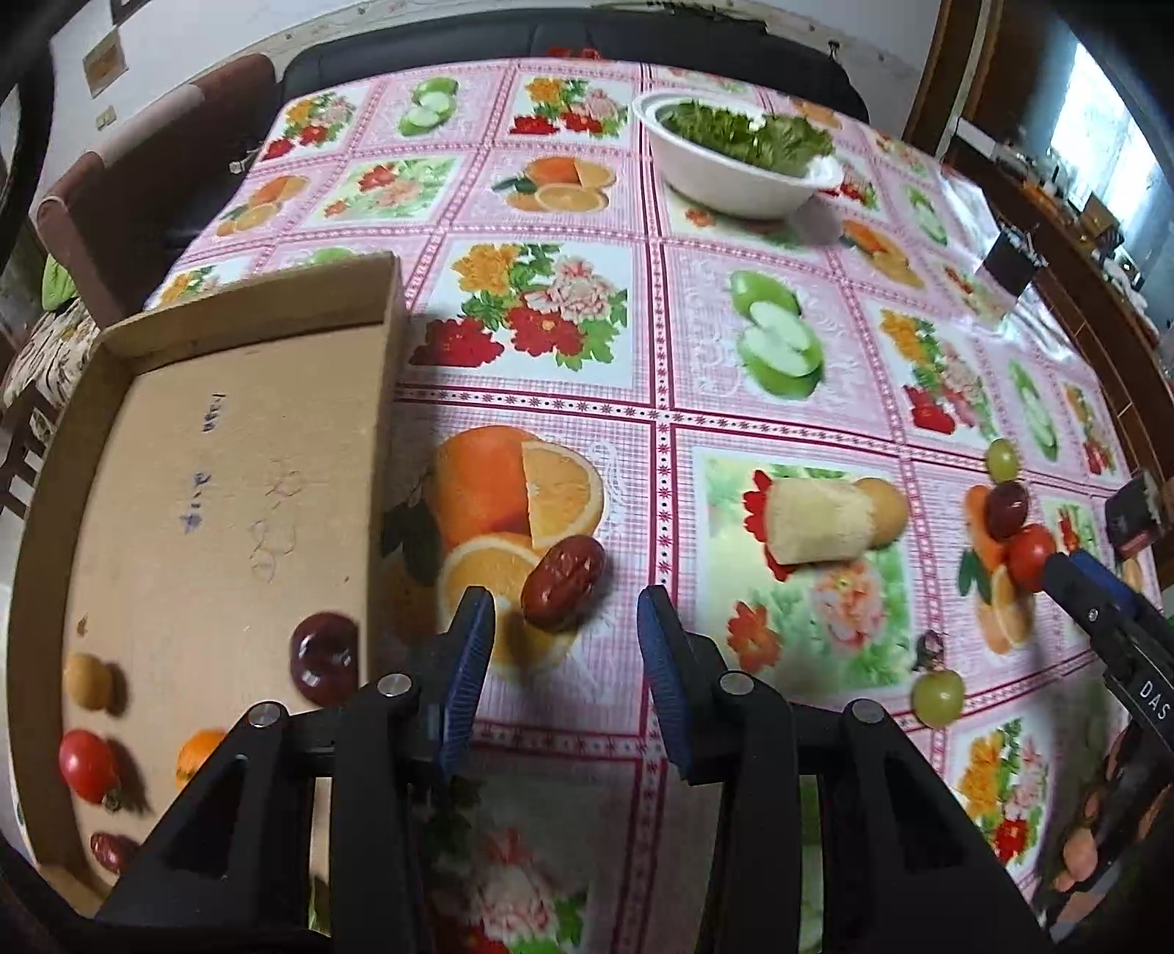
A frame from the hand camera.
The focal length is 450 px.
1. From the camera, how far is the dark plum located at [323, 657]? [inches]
4.1 in from the camera.
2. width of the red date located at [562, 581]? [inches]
Maybe 0.8 in.
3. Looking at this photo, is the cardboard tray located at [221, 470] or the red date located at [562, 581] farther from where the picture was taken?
The cardboard tray is farther.
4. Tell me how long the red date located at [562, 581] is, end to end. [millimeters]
Looks like 31 mm.
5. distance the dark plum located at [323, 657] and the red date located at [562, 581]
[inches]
Approximately 2.8 in.
